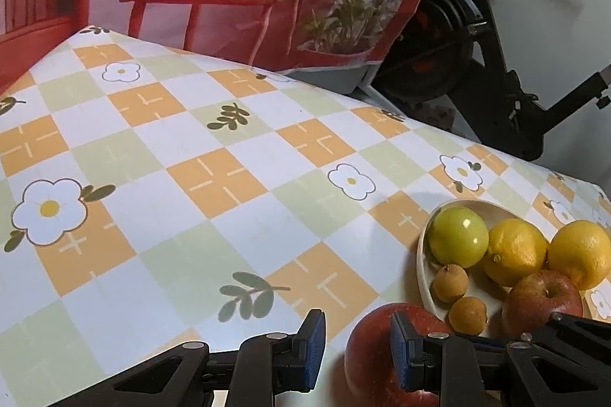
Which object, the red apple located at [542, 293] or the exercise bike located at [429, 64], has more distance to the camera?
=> the exercise bike
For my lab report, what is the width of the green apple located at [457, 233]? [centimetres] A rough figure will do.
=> about 5 centimetres
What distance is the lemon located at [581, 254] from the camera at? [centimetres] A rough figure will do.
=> about 25 centimetres
